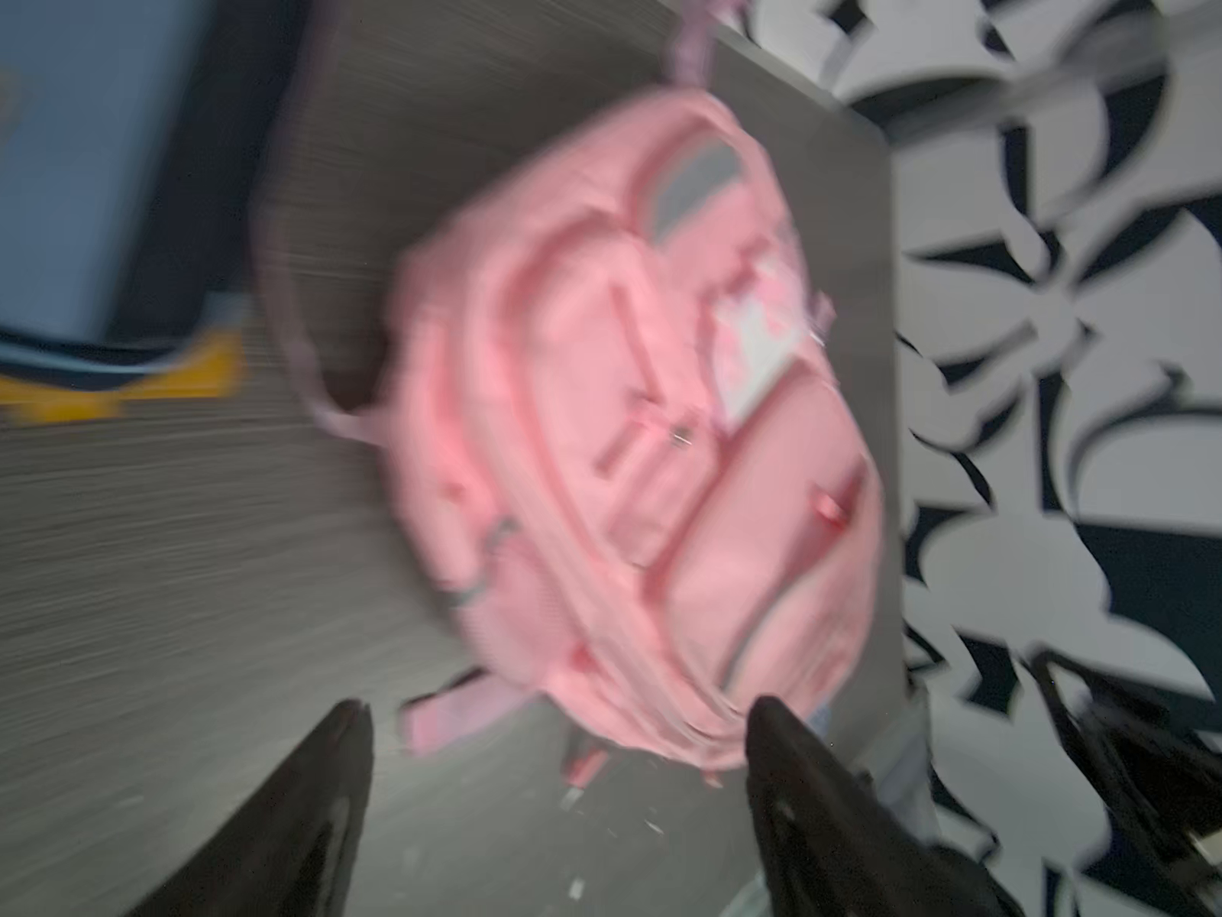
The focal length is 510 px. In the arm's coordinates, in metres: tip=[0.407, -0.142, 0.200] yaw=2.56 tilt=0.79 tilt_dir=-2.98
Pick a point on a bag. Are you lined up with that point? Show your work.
Bag: at (635, 445)
Spot straight below the gripper: (308, 571)
Gap right in the picture ≈ 0.143 m
Gap up in the picture ≈ 0.056 m
Picture right, in the arm's axes = (cos(yaw), sin(yaw)) = (cos(2.56), sin(2.56)) = (-0.836, 0.549)
Picture up, in the arm's axes = (-sin(yaw), cos(yaw)) = (-0.549, -0.836)
Move = gap right · picture right + gap up · picture up = 0.143 · (-0.836, 0.549) + 0.056 · (-0.549, -0.836) = (-0.150, 0.032) m
Goal = tip + move = (0.407, -0.142) + (-0.150, 0.032) = (0.257, -0.110) m
Length of the move = √((-0.150)² + 0.032²) = 0.153 m
Lined up (within 0.02 m)? 0.153 ≥ 0.02, so no
